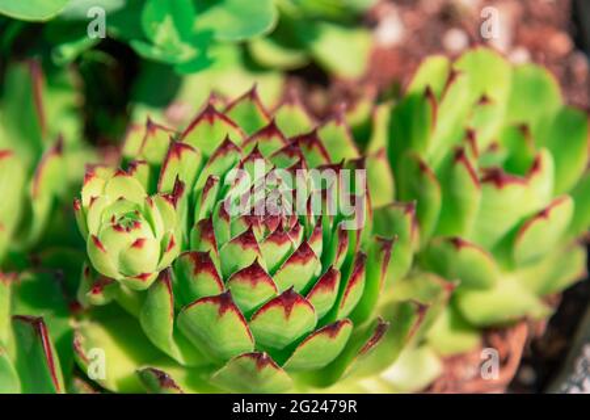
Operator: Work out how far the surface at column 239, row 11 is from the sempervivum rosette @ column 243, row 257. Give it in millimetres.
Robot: ~89 mm
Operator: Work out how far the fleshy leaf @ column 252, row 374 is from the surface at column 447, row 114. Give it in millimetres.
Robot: ~85 mm
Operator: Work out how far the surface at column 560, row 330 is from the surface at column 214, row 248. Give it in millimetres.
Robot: ~129 mm
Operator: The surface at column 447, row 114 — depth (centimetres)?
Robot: About 37.2 cm.
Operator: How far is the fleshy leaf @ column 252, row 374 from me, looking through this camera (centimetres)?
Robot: It's about 32.9 cm away.
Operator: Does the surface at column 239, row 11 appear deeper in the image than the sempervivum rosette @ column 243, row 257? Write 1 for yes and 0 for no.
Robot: 1
